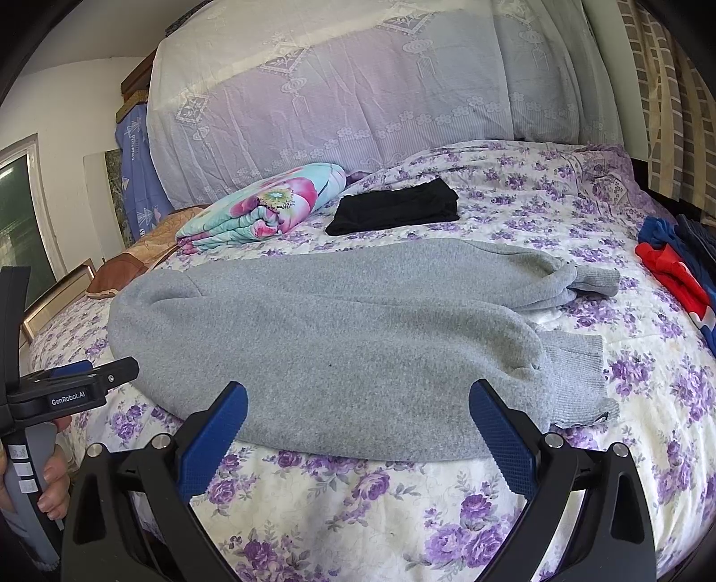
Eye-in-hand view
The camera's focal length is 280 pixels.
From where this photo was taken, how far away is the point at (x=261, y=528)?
11.4cm
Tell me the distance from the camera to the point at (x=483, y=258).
34.6cm
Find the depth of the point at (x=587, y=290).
22.6cm
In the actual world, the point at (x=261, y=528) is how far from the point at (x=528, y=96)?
105.2cm
